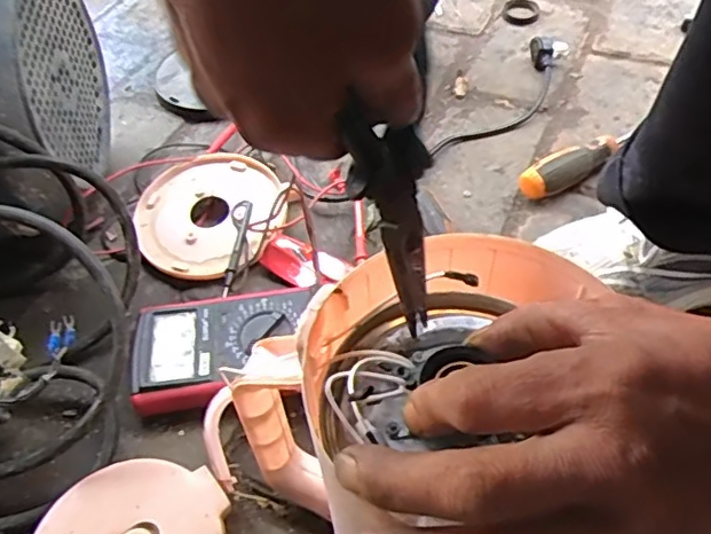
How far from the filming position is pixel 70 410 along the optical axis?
511 mm

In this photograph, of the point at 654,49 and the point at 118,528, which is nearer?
the point at 118,528

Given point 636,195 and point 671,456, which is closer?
point 671,456

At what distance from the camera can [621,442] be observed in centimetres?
19.9

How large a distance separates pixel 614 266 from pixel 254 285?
0.298 meters

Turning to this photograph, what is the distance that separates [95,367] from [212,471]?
0.169 metres

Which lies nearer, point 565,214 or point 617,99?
point 565,214

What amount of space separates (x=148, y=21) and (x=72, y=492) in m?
0.683

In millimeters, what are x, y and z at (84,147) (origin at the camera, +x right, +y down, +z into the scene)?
(-254, -112, 614)

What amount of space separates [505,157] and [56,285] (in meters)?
0.454

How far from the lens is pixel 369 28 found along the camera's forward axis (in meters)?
0.189

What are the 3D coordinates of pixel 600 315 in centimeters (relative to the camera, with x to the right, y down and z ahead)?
(9.2, 1.8, 24.6)

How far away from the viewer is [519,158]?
2.210ft

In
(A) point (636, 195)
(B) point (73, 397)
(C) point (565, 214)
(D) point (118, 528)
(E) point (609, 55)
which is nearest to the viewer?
(A) point (636, 195)

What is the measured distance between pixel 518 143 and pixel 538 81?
118 mm

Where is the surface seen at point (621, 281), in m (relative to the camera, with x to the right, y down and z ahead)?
(0.195, 0.010, 0.480)

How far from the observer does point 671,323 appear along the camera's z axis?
232 millimetres

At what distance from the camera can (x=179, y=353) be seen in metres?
0.501

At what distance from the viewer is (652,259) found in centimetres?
45.3

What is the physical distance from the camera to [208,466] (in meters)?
0.440

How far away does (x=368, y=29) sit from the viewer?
7.44 inches

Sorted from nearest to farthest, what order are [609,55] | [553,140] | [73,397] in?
[73,397] < [553,140] < [609,55]

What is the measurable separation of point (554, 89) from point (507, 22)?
15.2 centimetres
